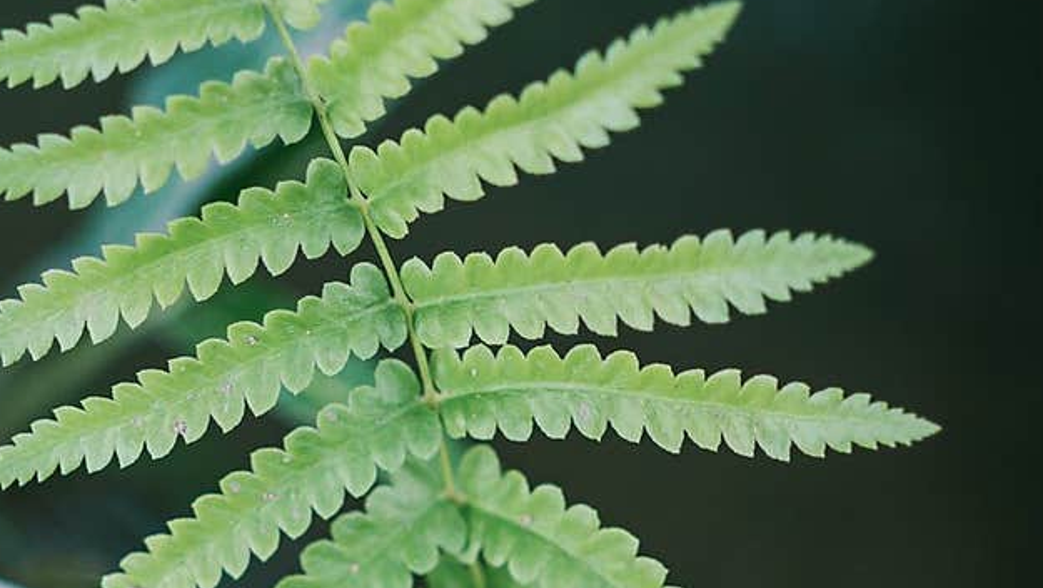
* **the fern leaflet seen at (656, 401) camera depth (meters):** 0.249
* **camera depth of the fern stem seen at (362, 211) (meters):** 0.259
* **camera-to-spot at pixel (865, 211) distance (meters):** 0.453
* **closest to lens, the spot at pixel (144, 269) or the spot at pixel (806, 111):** spot at pixel (144, 269)
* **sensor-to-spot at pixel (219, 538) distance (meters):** 0.248
